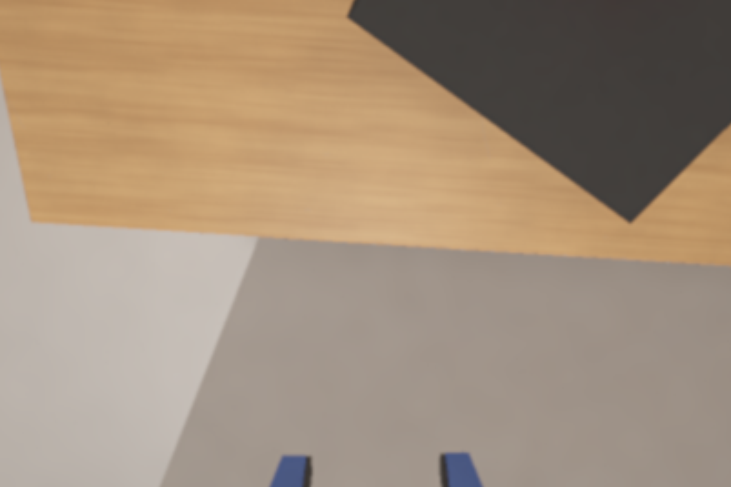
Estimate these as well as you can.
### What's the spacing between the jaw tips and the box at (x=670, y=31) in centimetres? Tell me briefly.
Something like 21.8 centimetres.

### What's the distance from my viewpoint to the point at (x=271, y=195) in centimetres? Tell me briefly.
About 34.1 centimetres.

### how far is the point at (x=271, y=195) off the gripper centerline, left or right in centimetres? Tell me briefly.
Estimate: 5.3 centimetres left.

